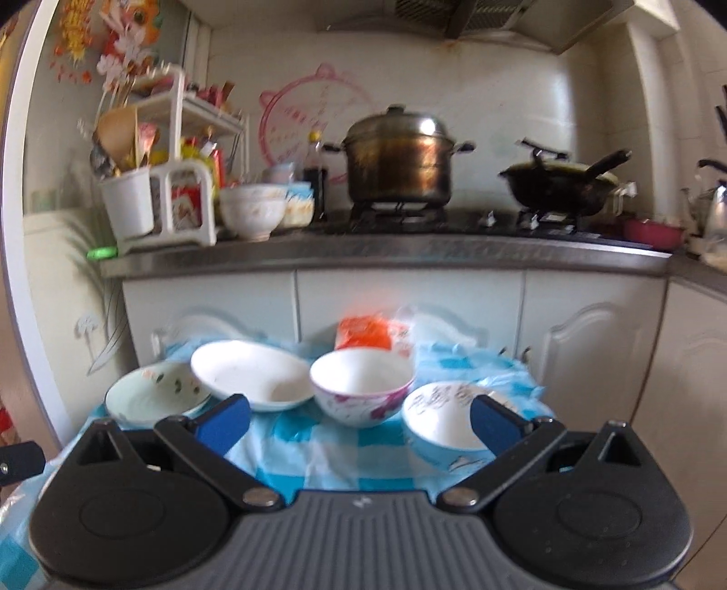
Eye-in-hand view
In a left-to-right mirrored copy of this picture, which half holds the black wok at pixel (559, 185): left or right? Answer: left
A person stands in front of the camera, facing it. Which of their hands, left or right, is farther from the black wok? Answer: right
